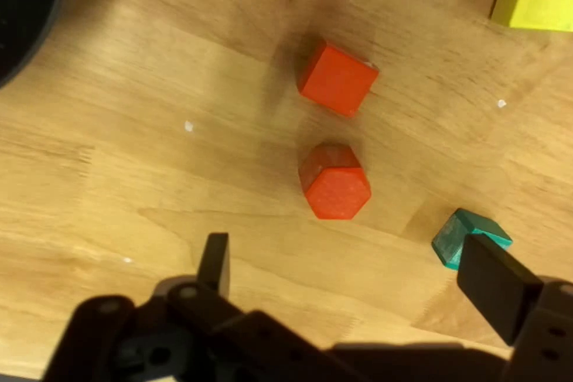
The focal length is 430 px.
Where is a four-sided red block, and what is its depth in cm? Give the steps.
Location: (341, 80)
Opposite edges: (308, 65), (365, 96)
Apparent span = √((365 - 308)² + (96 - 65)²) = 65 px
Real span ≈ 3.4 cm
Distance = focal length × real span / apparent span = 430 × 3.4 / 65 = 22.5 cm
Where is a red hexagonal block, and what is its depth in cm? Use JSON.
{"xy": [337, 188], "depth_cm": 23.7}
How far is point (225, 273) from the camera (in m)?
0.134
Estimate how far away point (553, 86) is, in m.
0.247
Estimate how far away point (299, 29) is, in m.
0.218
